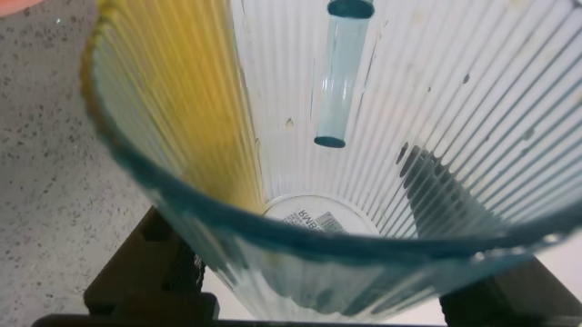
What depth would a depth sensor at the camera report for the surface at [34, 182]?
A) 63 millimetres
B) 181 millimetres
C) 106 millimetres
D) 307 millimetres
B
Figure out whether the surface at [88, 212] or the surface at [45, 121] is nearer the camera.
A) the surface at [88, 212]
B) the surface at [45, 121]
B
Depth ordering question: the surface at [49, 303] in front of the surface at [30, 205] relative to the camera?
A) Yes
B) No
B
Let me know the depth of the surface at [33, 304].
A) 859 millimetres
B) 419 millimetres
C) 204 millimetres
C
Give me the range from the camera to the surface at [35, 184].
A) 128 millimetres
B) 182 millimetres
B
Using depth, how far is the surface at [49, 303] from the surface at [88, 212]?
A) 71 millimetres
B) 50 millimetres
A
